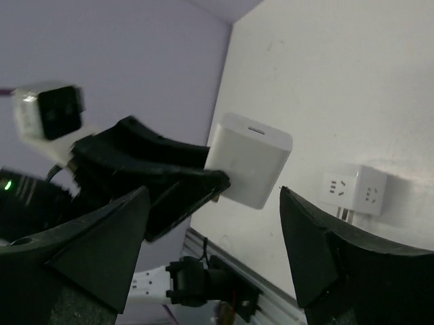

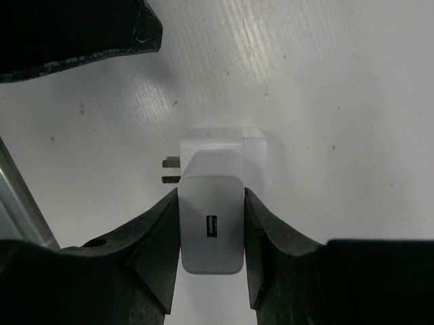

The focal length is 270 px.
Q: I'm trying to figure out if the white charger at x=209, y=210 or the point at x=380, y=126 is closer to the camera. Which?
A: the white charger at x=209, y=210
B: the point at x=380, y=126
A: A: the white charger at x=209, y=210
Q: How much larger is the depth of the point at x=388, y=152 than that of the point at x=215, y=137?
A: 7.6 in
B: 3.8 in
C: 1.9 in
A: C: 1.9 in
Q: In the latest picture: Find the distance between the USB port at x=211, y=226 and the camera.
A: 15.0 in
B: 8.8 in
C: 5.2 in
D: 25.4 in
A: C: 5.2 in
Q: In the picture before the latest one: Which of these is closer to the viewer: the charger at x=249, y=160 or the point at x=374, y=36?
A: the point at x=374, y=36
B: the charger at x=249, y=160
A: B: the charger at x=249, y=160
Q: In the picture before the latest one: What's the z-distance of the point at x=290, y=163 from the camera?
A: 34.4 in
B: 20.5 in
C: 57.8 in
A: B: 20.5 in
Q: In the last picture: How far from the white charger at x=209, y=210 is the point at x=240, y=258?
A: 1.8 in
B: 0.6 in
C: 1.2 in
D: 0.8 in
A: C: 1.2 in
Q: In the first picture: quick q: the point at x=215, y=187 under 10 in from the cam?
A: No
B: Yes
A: B: Yes
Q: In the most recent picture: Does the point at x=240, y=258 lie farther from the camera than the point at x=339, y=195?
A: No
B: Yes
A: A: No
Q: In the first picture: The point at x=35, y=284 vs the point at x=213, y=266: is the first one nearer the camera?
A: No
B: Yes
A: B: Yes
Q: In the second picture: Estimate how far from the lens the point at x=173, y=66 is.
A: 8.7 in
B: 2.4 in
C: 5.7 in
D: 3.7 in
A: A: 8.7 in
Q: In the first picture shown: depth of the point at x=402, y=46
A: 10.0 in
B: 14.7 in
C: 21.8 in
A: B: 14.7 in
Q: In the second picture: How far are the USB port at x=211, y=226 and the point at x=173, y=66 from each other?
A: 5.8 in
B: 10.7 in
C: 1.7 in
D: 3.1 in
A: A: 5.8 in
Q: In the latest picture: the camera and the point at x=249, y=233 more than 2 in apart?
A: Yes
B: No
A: A: Yes
